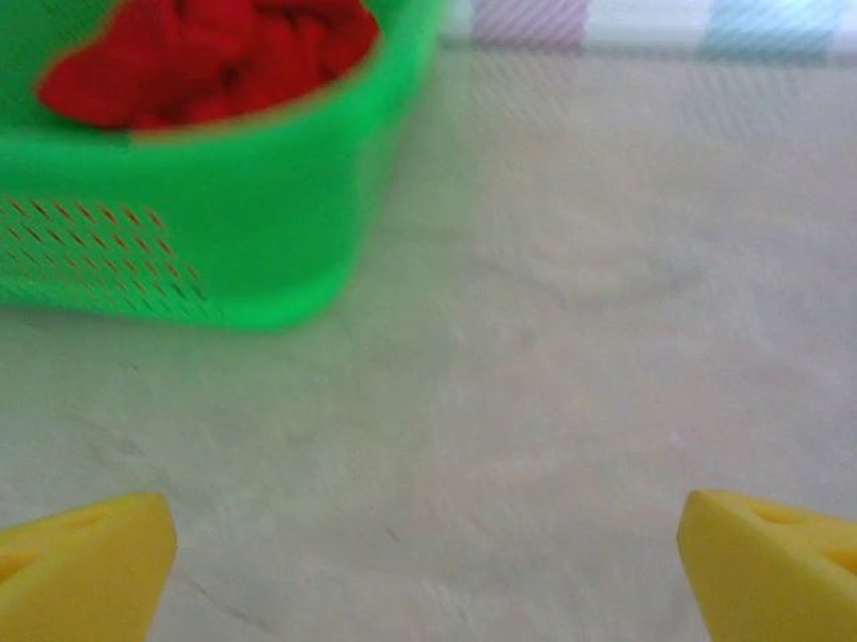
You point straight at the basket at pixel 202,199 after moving 52mm left and 44mm up.
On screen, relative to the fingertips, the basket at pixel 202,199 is higher.
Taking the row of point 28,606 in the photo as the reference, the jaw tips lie above it.
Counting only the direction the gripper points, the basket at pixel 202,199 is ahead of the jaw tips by 55mm.
